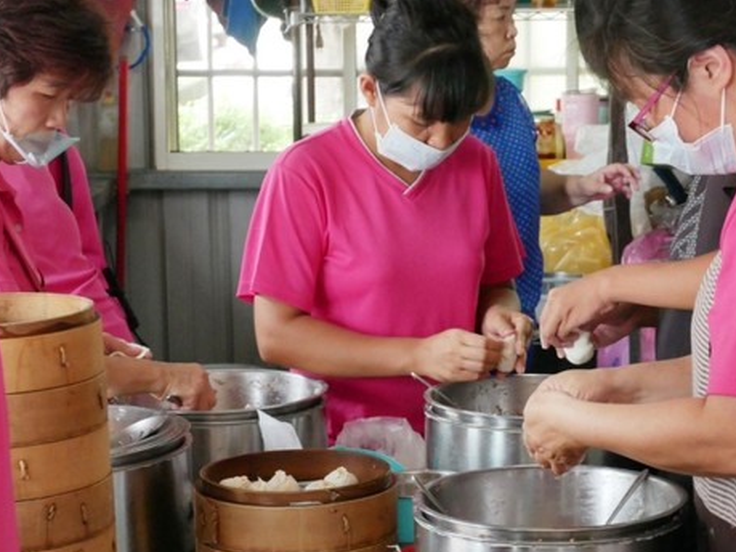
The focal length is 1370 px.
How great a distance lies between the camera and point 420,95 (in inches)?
99.5

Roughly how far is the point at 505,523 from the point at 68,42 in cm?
113

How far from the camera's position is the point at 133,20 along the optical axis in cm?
604

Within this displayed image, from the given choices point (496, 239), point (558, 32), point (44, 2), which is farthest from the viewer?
point (558, 32)

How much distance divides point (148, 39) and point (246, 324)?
1387mm

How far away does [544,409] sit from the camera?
171cm

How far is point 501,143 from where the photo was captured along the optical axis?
11.7 feet

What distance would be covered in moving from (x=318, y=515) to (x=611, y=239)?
9.80 ft

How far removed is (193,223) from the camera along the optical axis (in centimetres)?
634

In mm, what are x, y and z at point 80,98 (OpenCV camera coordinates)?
(-522, -322, 2507)

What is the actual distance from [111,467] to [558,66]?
183 inches

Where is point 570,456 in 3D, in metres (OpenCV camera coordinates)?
(0.26, 0.23, 1.72)

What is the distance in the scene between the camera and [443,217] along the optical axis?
2.72 meters

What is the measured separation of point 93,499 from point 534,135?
219cm

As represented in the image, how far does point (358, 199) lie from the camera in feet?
8.73

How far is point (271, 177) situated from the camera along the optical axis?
263 cm

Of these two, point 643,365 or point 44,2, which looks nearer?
point 643,365

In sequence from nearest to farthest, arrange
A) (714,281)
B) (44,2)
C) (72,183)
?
(714,281), (44,2), (72,183)

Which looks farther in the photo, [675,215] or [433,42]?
[675,215]

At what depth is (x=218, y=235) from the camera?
6.33 m

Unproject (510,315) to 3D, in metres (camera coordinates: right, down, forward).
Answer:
(0.28, 0.08, 2.69)

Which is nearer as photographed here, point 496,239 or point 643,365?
point 643,365

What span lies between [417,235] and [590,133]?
253 centimetres
